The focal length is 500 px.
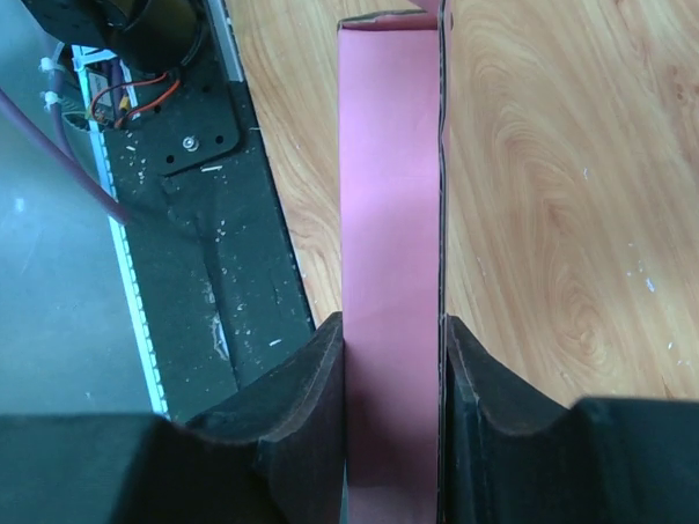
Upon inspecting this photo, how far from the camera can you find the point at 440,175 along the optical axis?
107mm

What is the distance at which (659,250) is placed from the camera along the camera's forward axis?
28.7cm

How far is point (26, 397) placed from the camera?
38.9 centimetres

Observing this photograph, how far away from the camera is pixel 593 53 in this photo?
1.007ft

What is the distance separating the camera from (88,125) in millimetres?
401

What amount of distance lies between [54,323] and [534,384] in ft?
1.139

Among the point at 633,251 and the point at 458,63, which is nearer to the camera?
the point at 633,251

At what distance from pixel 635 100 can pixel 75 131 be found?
404 mm

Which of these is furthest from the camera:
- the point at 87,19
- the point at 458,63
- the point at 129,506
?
the point at 458,63

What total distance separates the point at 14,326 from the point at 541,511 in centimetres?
44.4

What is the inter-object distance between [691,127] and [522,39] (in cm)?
12.0

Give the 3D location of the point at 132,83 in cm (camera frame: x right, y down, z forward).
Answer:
(-16.0, -13.2, 38.3)

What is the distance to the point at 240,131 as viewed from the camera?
36.5cm

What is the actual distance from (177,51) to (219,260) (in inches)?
5.84

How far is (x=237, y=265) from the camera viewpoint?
1.171 ft

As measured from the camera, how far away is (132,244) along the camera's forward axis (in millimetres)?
376

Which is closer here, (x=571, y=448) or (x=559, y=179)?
(x=571, y=448)

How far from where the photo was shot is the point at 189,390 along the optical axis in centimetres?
35.4

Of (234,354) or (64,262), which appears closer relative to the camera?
(234,354)

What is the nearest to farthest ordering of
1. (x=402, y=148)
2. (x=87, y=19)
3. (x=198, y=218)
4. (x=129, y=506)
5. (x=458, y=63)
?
(x=129, y=506) < (x=402, y=148) < (x=87, y=19) < (x=458, y=63) < (x=198, y=218)

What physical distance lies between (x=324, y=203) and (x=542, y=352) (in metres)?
0.174

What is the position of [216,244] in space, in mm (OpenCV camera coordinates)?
(-93, -12, 362)

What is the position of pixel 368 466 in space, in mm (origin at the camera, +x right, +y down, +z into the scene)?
(5, 49, 118)
